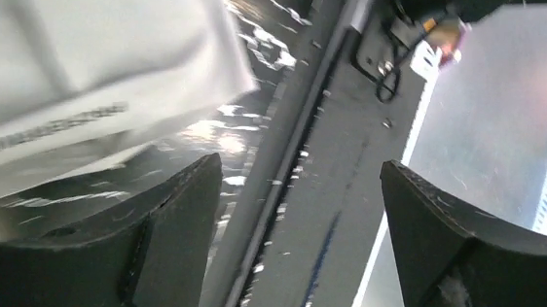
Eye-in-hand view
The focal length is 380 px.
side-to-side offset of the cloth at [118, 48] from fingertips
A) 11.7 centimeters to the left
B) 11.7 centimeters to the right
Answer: A
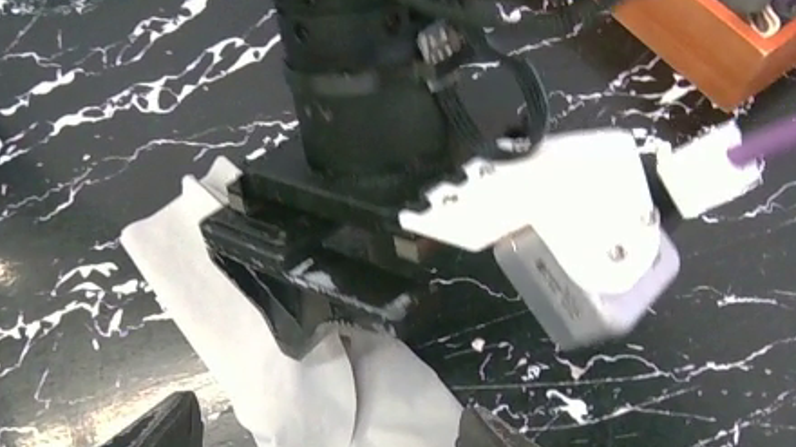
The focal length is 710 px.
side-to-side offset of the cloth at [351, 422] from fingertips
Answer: 1.3 centimeters to the right.
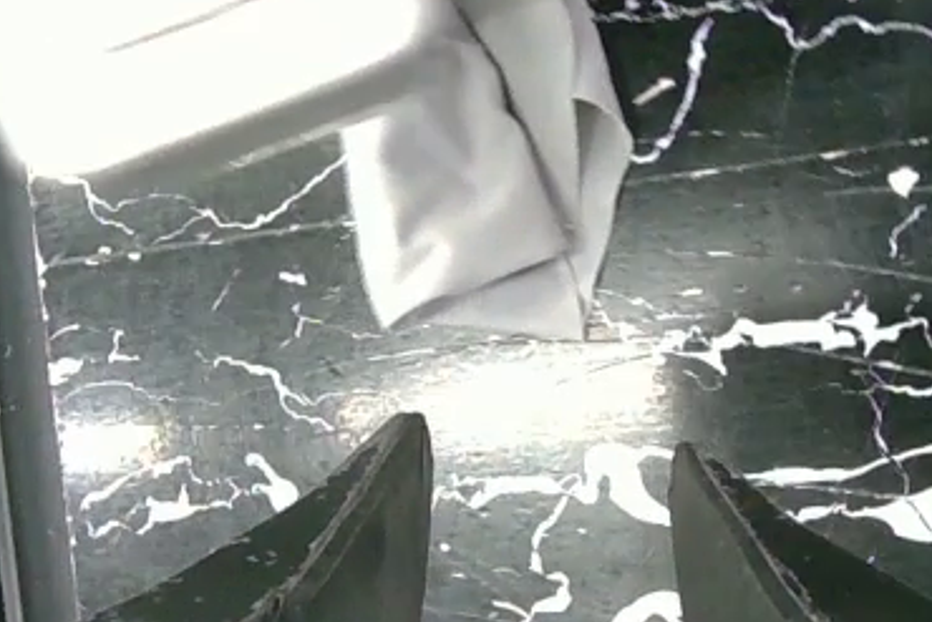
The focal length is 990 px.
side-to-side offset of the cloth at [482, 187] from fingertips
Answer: 1.4 centimeters to the left.
